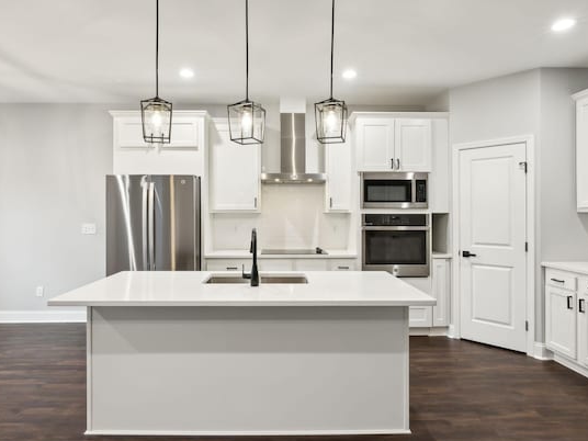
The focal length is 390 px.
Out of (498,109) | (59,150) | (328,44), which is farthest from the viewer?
(59,150)

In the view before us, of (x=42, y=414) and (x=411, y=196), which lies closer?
(x=42, y=414)

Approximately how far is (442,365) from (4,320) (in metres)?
4.99

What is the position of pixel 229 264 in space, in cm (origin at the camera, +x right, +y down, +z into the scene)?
(-70, 49, 430)

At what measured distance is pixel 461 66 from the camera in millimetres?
3681

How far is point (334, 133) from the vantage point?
2.38 m

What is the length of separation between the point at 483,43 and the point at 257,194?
2.63 meters

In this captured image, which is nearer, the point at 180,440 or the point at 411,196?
the point at 180,440

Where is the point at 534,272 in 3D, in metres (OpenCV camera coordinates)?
(2.24, 0.48, 3.70)

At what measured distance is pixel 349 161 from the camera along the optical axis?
460 cm

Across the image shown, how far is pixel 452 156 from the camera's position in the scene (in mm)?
4295

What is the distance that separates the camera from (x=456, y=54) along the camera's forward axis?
3.41 meters

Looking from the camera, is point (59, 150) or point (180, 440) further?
point (59, 150)

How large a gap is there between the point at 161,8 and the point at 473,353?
12.9 ft

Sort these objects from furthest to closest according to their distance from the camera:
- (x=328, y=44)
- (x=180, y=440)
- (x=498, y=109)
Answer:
(x=498, y=109)
(x=328, y=44)
(x=180, y=440)

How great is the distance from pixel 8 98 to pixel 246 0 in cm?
370

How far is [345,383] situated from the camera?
92.1 inches

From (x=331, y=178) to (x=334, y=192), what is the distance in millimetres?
168

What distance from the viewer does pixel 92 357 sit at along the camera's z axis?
229 cm

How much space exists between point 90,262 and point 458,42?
461 centimetres

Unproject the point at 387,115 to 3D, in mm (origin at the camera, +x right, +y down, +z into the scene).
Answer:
(1037, -1160, 4348)

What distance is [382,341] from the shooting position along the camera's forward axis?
2341 millimetres

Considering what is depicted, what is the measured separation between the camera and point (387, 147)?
4.34 metres
